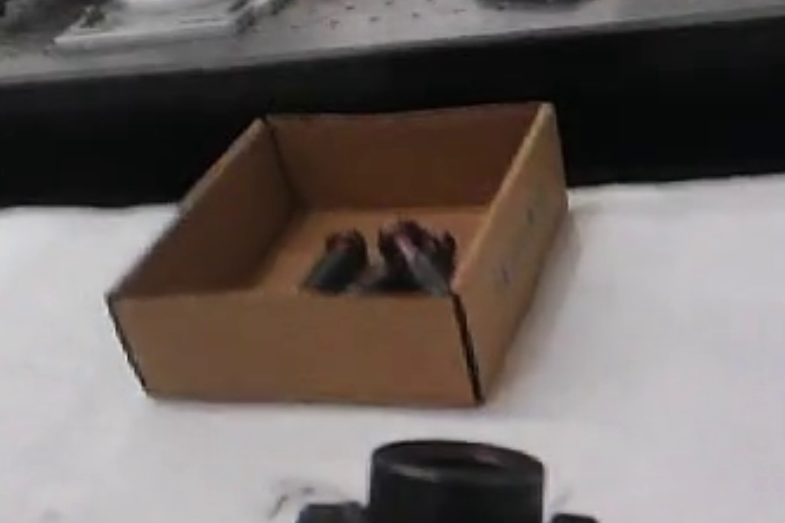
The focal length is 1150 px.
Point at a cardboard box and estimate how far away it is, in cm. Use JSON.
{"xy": [218, 321], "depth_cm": 44.4}
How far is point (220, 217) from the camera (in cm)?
53.3
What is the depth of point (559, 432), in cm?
40.5
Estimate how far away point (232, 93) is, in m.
0.645
